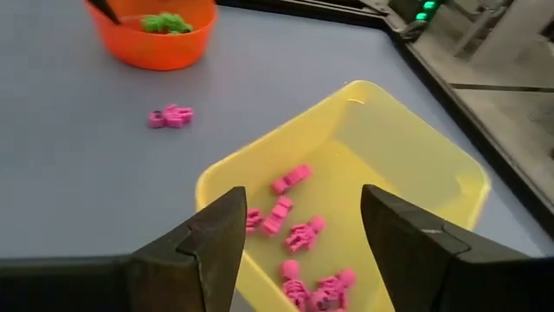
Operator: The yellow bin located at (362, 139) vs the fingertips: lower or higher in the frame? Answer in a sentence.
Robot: The yellow bin located at (362, 139) is higher in the frame.
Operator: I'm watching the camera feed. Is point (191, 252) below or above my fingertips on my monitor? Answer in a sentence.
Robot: In the 2D image, point (191, 252) is below the fingertips.
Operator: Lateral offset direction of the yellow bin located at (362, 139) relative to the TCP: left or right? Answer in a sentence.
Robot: Horizontally, the yellow bin located at (362, 139) is offset from the gripper to the right.
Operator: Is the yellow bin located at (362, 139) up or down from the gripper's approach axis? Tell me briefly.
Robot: Go down.
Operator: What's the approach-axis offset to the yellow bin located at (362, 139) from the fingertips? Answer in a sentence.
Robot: Only counting the approach direction, the yellow bin located at (362, 139) is forward of the fingertip plane by 15.8 cm.
